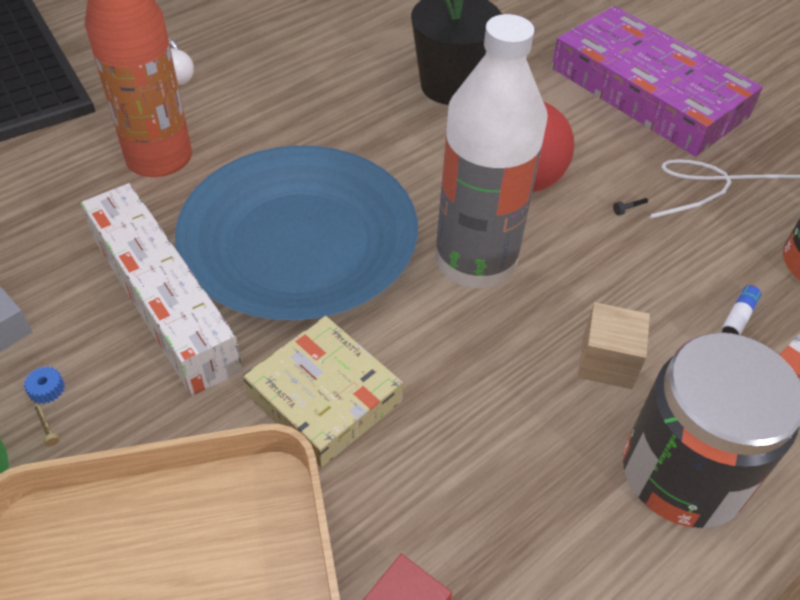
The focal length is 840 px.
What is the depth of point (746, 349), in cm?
50.5
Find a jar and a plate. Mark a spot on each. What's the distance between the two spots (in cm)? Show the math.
Jar: pixel (712, 429), depth ≈ 47.0 cm
Plate: pixel (297, 232), depth ≈ 70.0 cm
Gap across the image ≈ 29.0 cm
Depth gap = 70.0 - 47.0 = 23.0 cm
Total distance = √(gap across the image² + depth gap²) = √(29.0² + 23.0²) = 37.0 cm
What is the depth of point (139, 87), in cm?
67.0
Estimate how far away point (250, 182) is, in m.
0.724
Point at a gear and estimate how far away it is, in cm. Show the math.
Location: (44, 385)
Opposite edges: (36, 370), (52, 401)
Size in the image = √((52 - 36)² + (401 - 370)²) = 35 px
True size ≈ 2.6 cm
Depth = focal length × true size / size in the image = 840 × 2.6 / 35 = 62.4 cm
